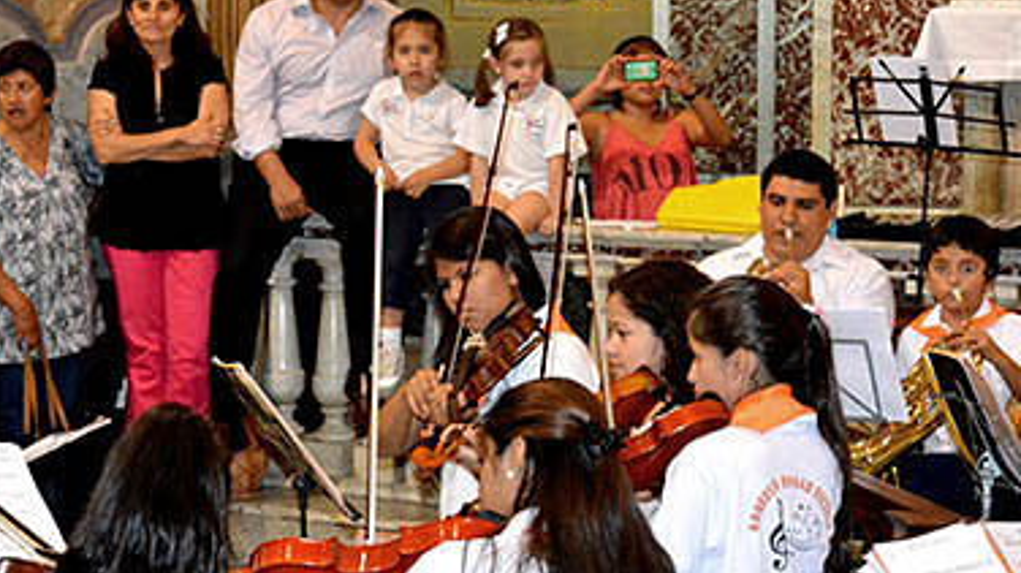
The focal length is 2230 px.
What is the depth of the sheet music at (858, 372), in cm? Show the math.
Endpoints: (855, 309), (880, 422)
True span: about 29.4 cm
Span in pixels = sqrt((880 - 855)^2 + (422 - 309)^2) = 116 px
Depth = focal length * true span / span in pixels = 2230 * 29.4 / 116 = 565.2 cm
